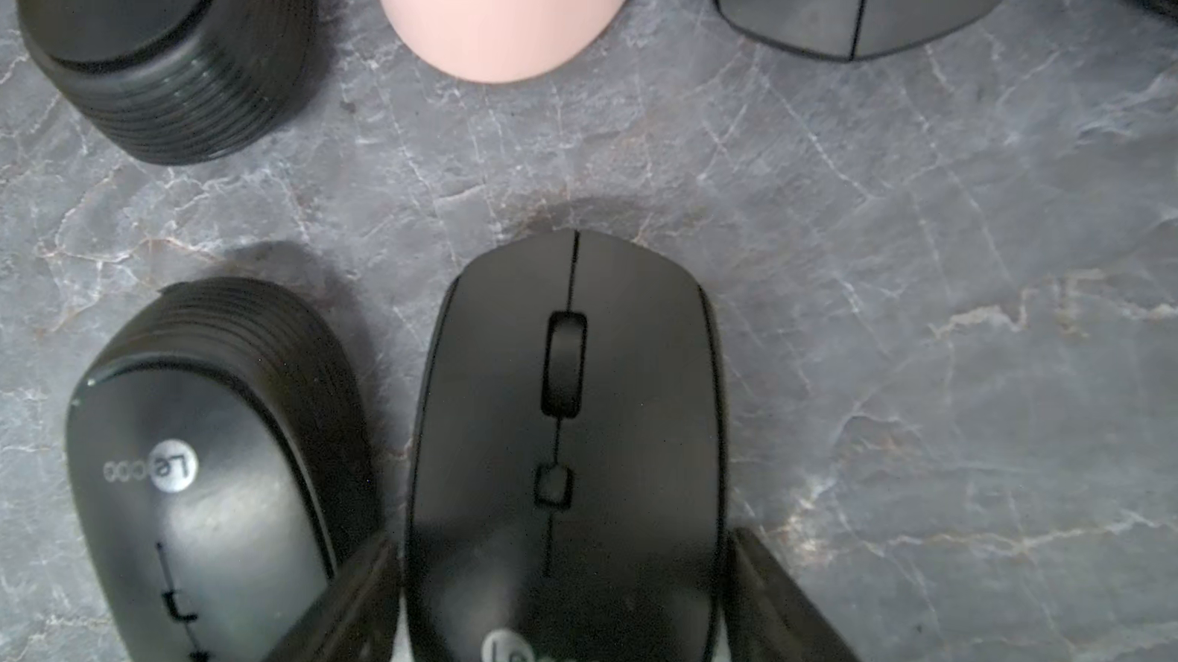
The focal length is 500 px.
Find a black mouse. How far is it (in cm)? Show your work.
Location: (566, 485)
Endpoints: (412, 481), (724, 492)
Size in pixels = sqrt((724 - 412)^2 + (492 - 481)^2) = 312 px
True size ≈ 5.1 cm
Distance = focal length * true size / size in pixels = 500 * 5.1 / 312 = 8.2 cm
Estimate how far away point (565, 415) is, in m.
0.09
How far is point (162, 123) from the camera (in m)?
0.10
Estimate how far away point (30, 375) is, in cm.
13.5
